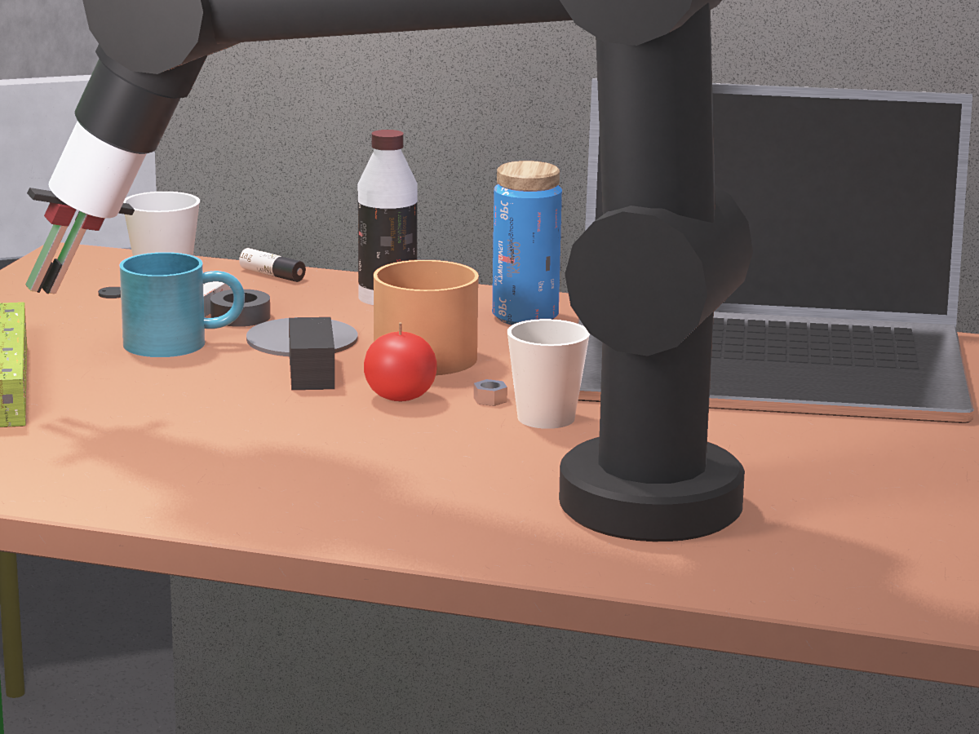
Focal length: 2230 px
[request] Report the depth value at the block located at (312, 353). Use cm. A rough figure will do.
[reply] roughly 189 centimetres
[request] Report the depth value at the laptop located at (835, 252). Use cm. A rough figure will do.
[reply] roughly 206 centimetres
[request] Report the depth value at the point at (766, 252). Use cm. A rough figure will do.
[reply] roughly 207 centimetres
[request] Report the depth value at the bottle located at (385, 210). Use cm. A rough figure will do.
[reply] roughly 209 centimetres
[request] Report the depth value at the point at (163, 351). Use cm. A rough figure will do.
[reply] roughly 197 centimetres
